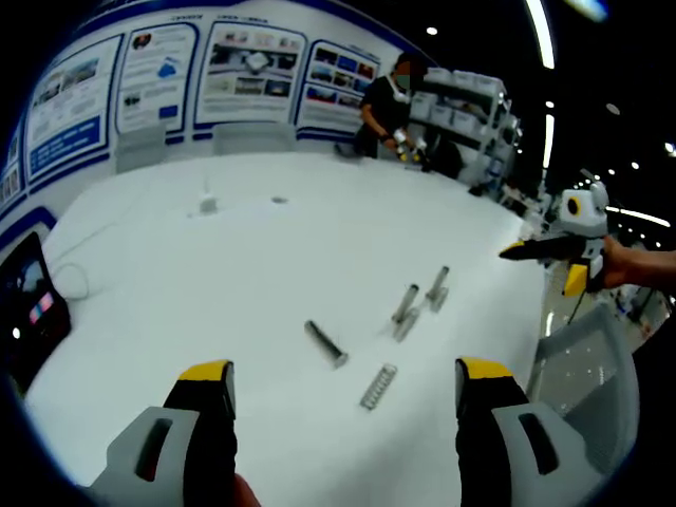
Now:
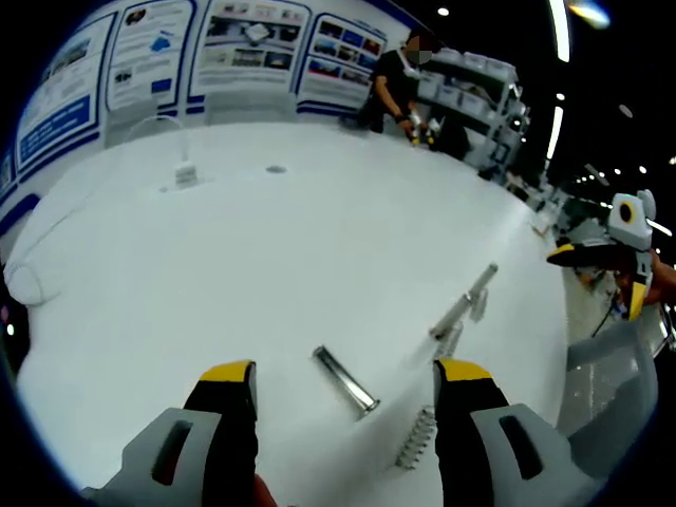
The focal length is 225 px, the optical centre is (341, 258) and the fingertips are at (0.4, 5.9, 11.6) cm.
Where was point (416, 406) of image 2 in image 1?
[378, 364]
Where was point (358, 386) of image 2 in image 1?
[336, 345]
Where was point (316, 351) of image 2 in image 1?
[306, 323]
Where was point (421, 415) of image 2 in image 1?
[382, 372]
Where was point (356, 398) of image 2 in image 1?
[333, 351]
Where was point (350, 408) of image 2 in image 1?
[327, 360]
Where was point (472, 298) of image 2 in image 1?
[433, 294]
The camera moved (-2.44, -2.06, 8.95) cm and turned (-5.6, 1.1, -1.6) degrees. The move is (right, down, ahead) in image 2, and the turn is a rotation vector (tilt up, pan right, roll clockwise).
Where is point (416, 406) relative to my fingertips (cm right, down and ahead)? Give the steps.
In image 1: (378, 364)
Lens distortion: too large to triangulate
Estimated depth ~ 13.6 cm
Right of the camera ~ 5.7 cm
Down from the camera ~ 11.1 cm
From the fingertips = (right, down, depth) - fingertips = (5.7, 11.1, 13.6) - (0.4, 5.9, 11.6) = (5.3, 5.2, 2.0) cm
Between the fingers? no
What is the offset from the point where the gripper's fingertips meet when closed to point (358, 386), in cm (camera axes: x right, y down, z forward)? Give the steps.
In image 1: (336, 345)
Lens distortion: too large to triangulate
Estimated depth ~ 13.5 cm
Right of the camera ~ 1.2 cm
Down from the camera ~ 8.7 cm
From the fingertips = (right, down, depth) - fingertips = (1.2, 8.7, 13.5) - (0.4, 5.9, 11.6) = (0.8, 2.8, 1.9) cm
Between the fingers? no
